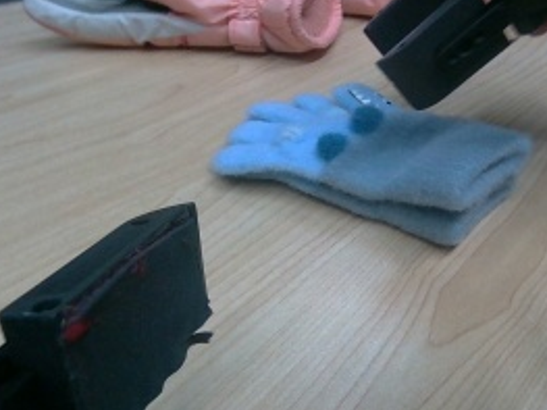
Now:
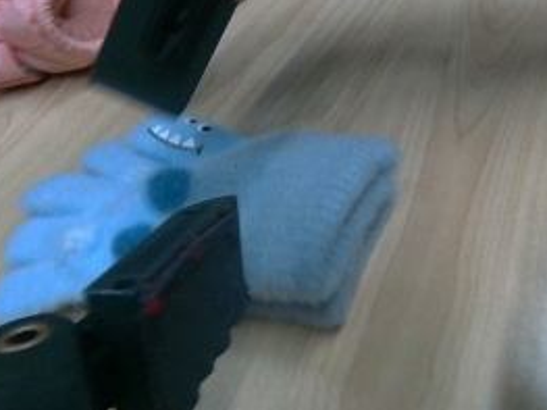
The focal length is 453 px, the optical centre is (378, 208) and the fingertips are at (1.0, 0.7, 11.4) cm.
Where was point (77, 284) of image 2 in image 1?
[282, 159]
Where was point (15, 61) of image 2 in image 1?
[259, 34]
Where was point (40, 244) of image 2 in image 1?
[260, 134]
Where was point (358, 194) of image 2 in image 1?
[497, 160]
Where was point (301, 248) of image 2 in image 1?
[453, 168]
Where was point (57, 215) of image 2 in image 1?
[273, 121]
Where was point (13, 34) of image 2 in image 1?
[267, 16]
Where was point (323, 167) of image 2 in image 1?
[477, 137]
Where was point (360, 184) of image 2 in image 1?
[499, 156]
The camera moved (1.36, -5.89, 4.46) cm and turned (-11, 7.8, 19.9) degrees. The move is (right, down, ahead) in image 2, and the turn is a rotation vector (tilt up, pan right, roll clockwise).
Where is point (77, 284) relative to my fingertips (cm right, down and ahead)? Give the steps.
Match in image 1: (282, 159)
Lens distortion: small
With the camera's turn undone = (282, 159) rotated by (11, -7.8, -19.9) degrees = (184, 116)
Disparity in y = 116 - 284 = -168 px
Pixels from centre = 116 - 208 = -92 px
Depth = (focal length * move down - pixels from centre * move ahead) / disparity = (453 * (-5.89) - (-92) * 4.46) / (-168) = (-2668.17 - (-410.32)) / (-168) = -2257.85 / (-168) = 13.4 cm
Right of the camera = (x - centre x) * depth / focal length = (77 - 378) * 13.4 / 453 = -8.9 cm
Down from the camera = (y - centre y) * depth / focal length = (284 - 208) * 13.4 / 453 = 2.2 cm
Offset = (right, down, depth) - fingertips = (-8.9, 2.2, 13.4) - (1.0, 0.7, 11.4) = (-9.9, 1.5, 2.0) cm
Between the fingers? no
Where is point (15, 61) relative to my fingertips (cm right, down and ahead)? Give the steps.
Match in image 1: (259, 34)
Lens distortion: small
With the camera's turn undone = (259, 34) rotated by (11, -7.8, -19.9) degrees = (99, -15)
Disparity in x = 99 - 15 = 84 px
Pixels from centre = 99 - 378 = -279 px
Depth = (focal length * move right - pixels from centre * move ahead) / disparity = (453 * 1.36 - (-279) * 4.46) / 84 = (616.08 - (-1244.34)) / 84 = 1860.42 / 84 = 22.1 cm
Right of the camera: about -17.9 cm
Down from the camera: about -7.3 cm
Offset = (right, down, depth) - fingertips = (-17.9, -7.3, 22.1) - (1.0, 0.7, 11.4) = (-18.9, -8.0, 10.7) cm
Between the fingers? no
